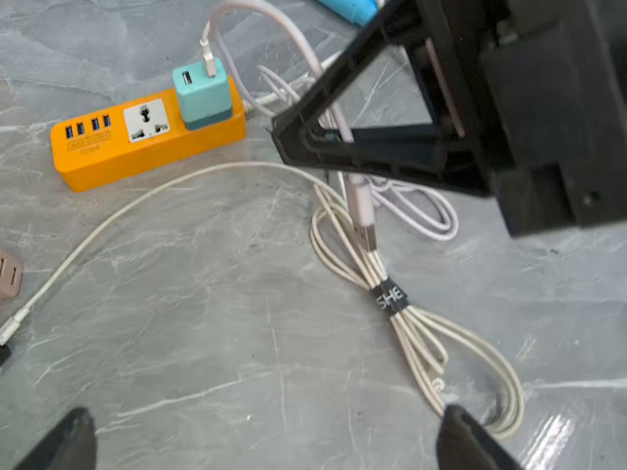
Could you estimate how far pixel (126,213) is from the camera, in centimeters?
35.3 cm
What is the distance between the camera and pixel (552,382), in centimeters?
33.2 cm
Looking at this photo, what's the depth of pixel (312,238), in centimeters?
35.6 cm
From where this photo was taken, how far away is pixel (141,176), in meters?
0.368 m
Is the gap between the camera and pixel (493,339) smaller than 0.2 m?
Nope
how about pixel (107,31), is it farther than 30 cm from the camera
Yep
